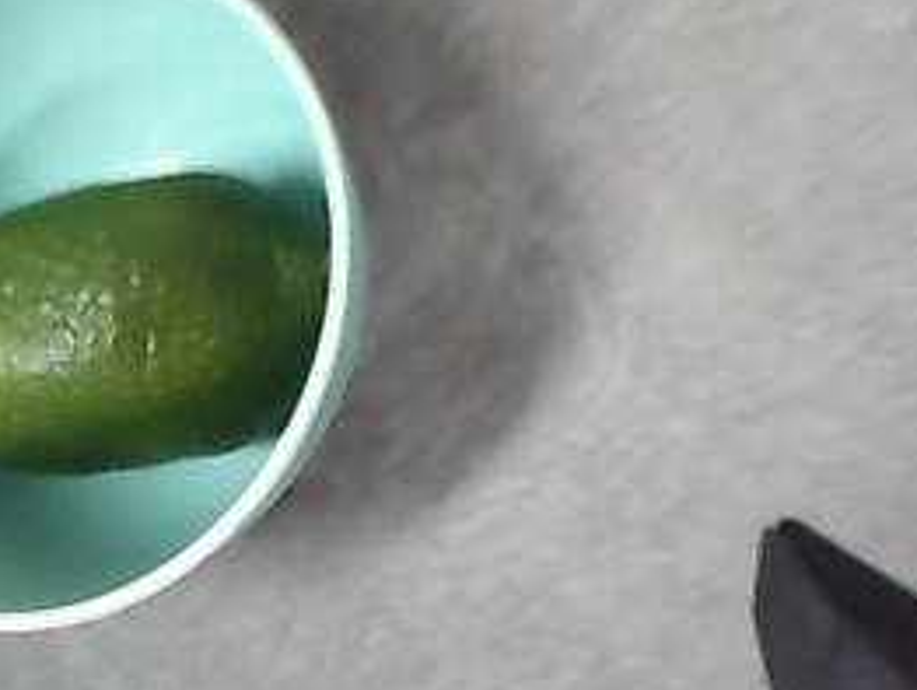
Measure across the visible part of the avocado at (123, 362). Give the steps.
True size ≈ 4.9 cm
Edge pixels: (102, 187), (136, 465)
Size in pixels = √((136 - 102)² + (465 - 187)²) = 280 px
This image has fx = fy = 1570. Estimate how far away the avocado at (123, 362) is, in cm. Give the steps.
Depth = focal length × true size / size in pixels = 1570 × 4.9 / 280 = 27.5 cm
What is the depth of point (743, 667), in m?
0.267
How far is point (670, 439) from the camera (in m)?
0.278
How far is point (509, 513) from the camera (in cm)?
28.6
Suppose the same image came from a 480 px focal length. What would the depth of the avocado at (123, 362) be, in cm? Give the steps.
Depth = focal length × true size / size in pixels = 480 × 4.9 / 280 = 8.4 cm
